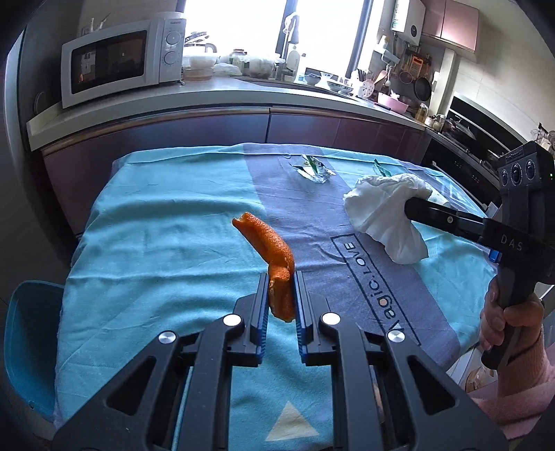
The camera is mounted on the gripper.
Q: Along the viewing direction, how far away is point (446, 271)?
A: 24.8 cm
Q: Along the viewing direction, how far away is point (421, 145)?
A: 134.4 cm
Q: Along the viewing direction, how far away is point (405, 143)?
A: 123.0 cm
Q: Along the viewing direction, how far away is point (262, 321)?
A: 8.2 cm
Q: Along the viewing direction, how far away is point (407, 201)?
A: 15.0 cm
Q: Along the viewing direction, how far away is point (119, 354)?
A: 10.8 cm
